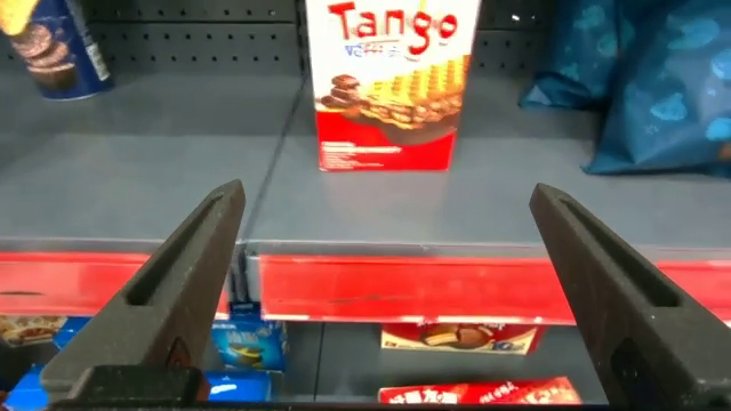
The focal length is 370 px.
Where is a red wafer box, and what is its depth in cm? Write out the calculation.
Location: (531, 392)
Opposite edges: (379, 390), (575, 390)
Span in pixels = 575 − 379 = 196 px
Actual span ≈ 25.8 cm
Depth = focal length × actual span / span in pixels = 370 × 25.8 / 196 = 48.7 cm
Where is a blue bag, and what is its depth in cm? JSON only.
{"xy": [668, 119], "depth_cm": 27.1}
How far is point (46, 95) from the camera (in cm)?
39.2
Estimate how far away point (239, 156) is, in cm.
31.5
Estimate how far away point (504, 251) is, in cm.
23.5
